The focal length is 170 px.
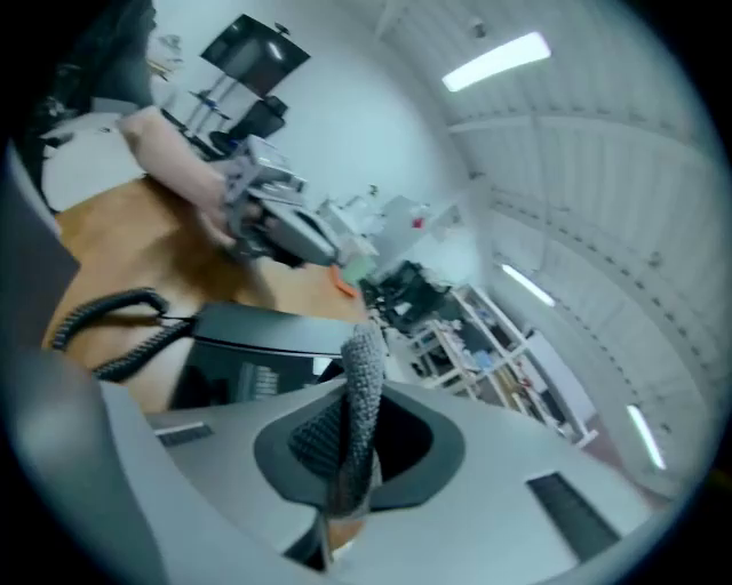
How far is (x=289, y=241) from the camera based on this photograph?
181mm

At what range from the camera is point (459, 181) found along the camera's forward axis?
8.047 ft

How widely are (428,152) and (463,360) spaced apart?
3189 millimetres

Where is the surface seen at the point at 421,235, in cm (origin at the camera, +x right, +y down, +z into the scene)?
(82.2, -82.7, 244.3)

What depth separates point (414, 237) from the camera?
2.422 meters

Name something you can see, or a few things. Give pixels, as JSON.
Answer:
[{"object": "cloth", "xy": [360, 389]}]

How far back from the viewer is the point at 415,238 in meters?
2.443

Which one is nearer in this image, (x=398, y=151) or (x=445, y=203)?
(x=398, y=151)

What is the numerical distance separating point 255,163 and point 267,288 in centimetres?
18.5

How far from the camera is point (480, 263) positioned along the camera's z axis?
12.318 feet

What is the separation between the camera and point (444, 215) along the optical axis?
2717 millimetres

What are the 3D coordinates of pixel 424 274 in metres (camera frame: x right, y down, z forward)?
(0.683, -0.193, 1.950)

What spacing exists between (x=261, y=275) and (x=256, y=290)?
3.8cm

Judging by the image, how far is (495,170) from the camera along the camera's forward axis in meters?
2.011

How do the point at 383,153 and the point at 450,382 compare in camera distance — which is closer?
the point at 383,153

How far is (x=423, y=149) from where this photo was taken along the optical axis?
2072 mm

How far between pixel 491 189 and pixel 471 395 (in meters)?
3.723

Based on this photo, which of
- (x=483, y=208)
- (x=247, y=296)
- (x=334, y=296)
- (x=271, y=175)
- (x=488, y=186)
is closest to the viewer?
(x=271, y=175)
